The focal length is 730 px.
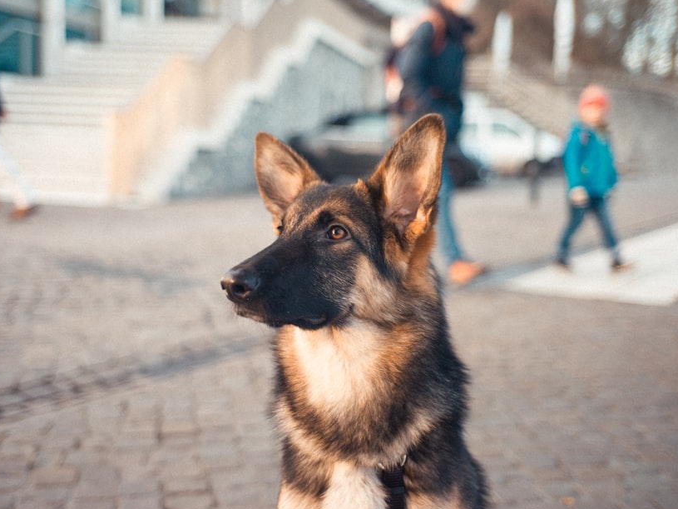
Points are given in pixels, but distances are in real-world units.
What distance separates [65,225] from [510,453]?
8.23 metres

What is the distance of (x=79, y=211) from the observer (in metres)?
11.9

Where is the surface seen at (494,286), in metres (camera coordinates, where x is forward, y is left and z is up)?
(7.72, -1.63, -0.34)

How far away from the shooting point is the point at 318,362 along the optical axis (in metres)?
2.58

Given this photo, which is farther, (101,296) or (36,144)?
(36,144)

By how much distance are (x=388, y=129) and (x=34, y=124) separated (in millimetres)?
8065

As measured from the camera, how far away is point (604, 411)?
4.35 meters

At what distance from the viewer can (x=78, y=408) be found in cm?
409

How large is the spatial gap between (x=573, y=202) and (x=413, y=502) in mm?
6353

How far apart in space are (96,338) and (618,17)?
4104 cm

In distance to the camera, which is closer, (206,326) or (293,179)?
(293,179)

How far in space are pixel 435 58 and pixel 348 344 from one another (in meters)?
5.20

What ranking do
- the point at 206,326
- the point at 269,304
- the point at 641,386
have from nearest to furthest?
the point at 269,304, the point at 641,386, the point at 206,326

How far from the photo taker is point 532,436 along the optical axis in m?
3.96

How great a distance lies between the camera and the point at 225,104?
54.4 ft

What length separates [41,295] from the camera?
21.3ft

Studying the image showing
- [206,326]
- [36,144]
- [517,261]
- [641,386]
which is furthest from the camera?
[36,144]

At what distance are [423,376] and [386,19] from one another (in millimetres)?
32936

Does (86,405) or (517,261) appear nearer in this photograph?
(86,405)

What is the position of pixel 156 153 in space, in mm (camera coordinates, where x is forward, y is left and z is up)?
(14637, 3691, 2039)

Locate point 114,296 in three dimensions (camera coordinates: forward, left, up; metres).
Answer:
(6.61, 2.05, -0.39)

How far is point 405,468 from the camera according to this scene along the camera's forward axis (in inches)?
93.5

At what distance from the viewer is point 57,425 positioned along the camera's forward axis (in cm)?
385
